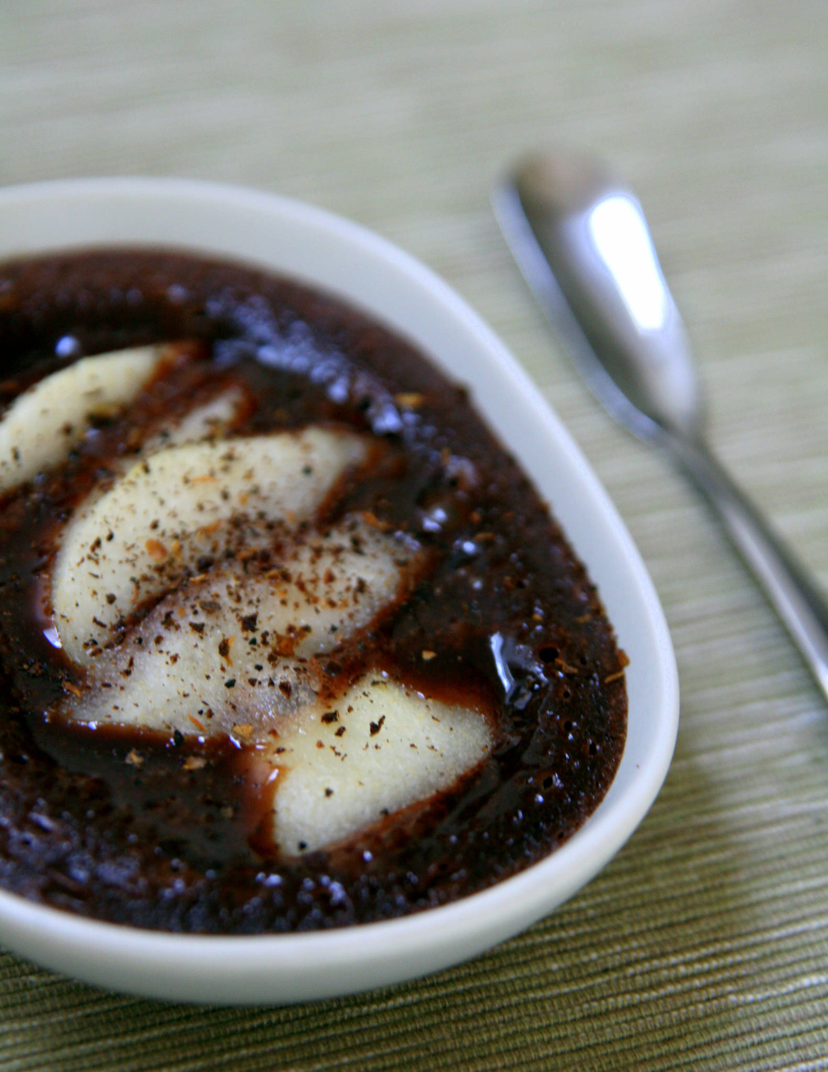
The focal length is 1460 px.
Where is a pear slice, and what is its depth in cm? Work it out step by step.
Pixel: (247, 640)
Opposite edges: (76, 721), (414, 547)
Span in pixels = √((414 - 76)² + (721 - 547)²) = 380 px
Real span ≈ 5.0 cm
Distance = focal length · real span / span in pixels = 1460 · 5.0 / 380 = 19.2 cm
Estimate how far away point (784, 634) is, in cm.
22.3
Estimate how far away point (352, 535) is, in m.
0.21
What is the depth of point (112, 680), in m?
0.19
